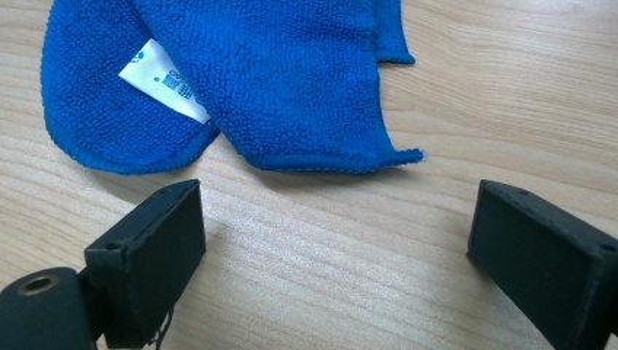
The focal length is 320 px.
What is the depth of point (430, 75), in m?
0.135
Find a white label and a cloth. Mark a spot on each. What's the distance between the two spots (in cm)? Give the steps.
White label: at (165, 80), depth ≈ 12.1 cm
Cloth: at (241, 80), depth ≈ 10.9 cm
Gap in the image plane ≈ 3.2 cm
Depth gap = 12.1 − 10.9 = 1.2 cm
Straight-line distance = √(gap in the image plane² + depth gap²) = √(3.2² + 1.2²) = 3.4 cm
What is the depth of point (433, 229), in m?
0.103
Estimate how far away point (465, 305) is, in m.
0.093
